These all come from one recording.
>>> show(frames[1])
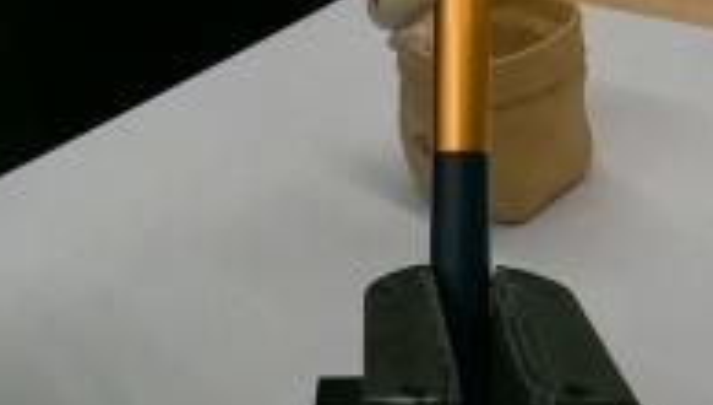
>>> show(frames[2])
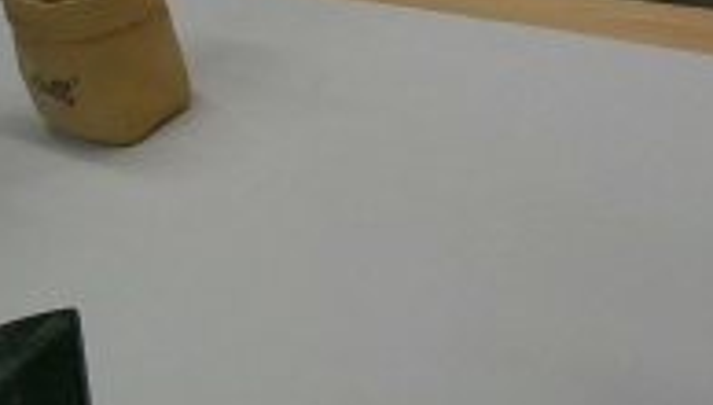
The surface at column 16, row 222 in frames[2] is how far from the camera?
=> 36.8 centimeters
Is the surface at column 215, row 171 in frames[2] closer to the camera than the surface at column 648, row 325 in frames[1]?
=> no
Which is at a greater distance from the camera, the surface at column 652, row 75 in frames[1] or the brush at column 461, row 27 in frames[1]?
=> the surface at column 652, row 75 in frames[1]
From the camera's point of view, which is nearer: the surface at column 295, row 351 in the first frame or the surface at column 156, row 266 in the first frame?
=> the surface at column 295, row 351 in the first frame
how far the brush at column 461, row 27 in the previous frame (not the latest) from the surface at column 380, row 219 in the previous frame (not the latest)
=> 27.8 centimeters
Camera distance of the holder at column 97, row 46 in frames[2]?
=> 38.3 centimeters
